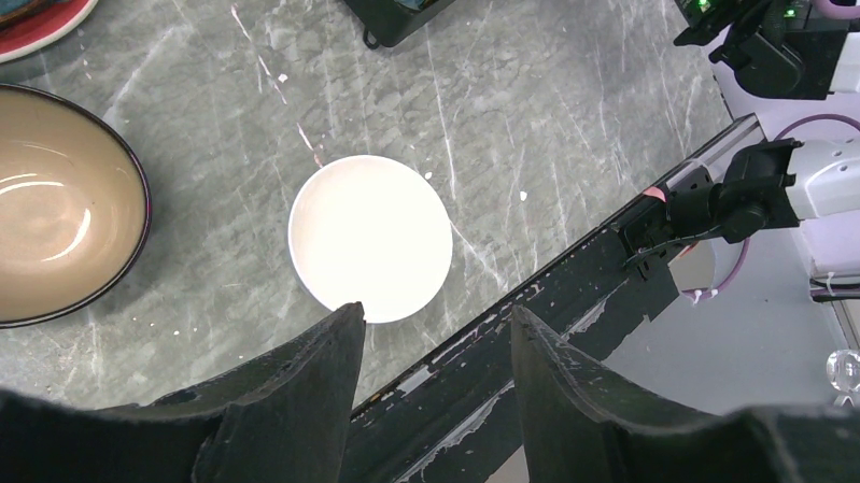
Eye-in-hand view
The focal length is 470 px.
Q1. Tell me the sideways offset of the red plate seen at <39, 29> relative to the end effector. I need it in cm. Say it as you would aloud.
A1. left: twenty-four centimetres

Q2. Estimate the straight-line distance from the gripper tips to the brown bowl seen at <74, 187>. I need it in cm. Say it as you would aloud.
A2. twenty-seven centimetres

